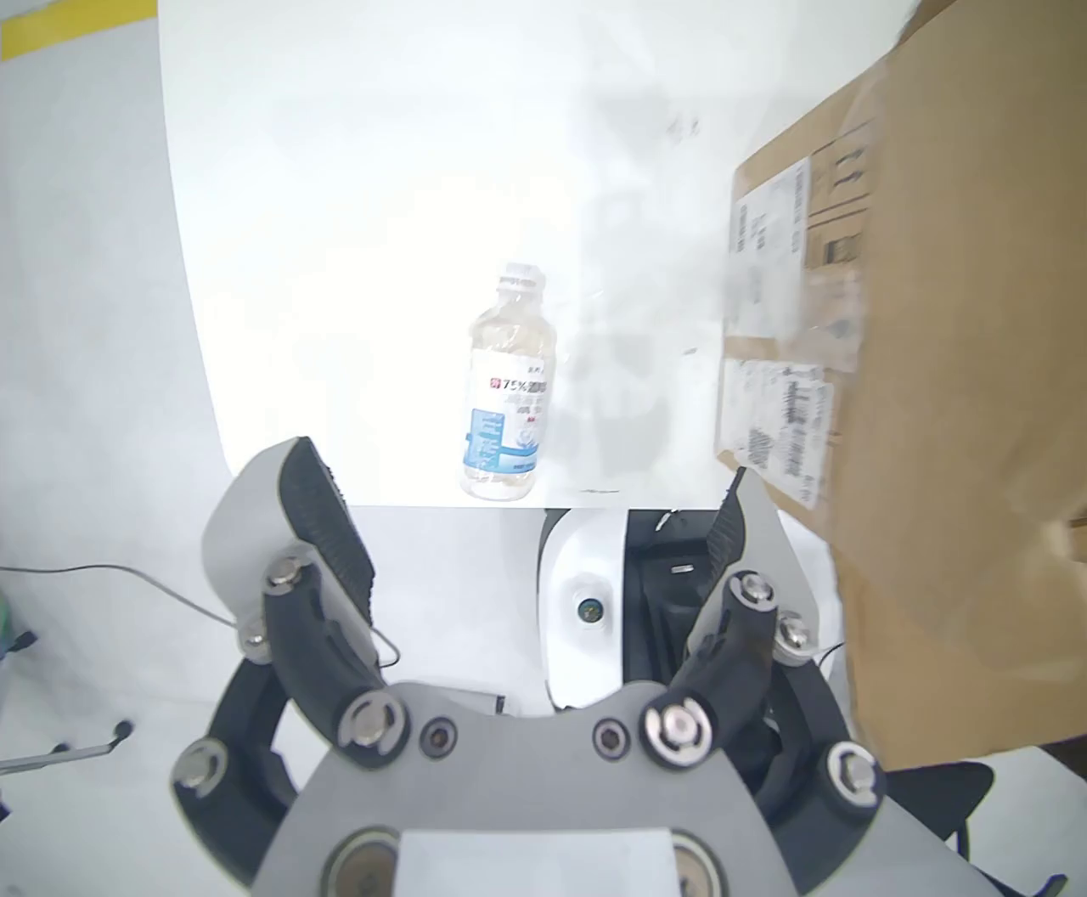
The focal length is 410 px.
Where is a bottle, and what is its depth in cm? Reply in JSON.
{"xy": [511, 335], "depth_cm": 29.4}
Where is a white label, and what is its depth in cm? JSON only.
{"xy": [507, 387], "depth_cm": 29.7}
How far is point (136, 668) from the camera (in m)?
1.237
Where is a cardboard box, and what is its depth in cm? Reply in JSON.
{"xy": [903, 387], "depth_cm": 16.1}
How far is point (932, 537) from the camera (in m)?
0.148
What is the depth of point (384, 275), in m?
0.331
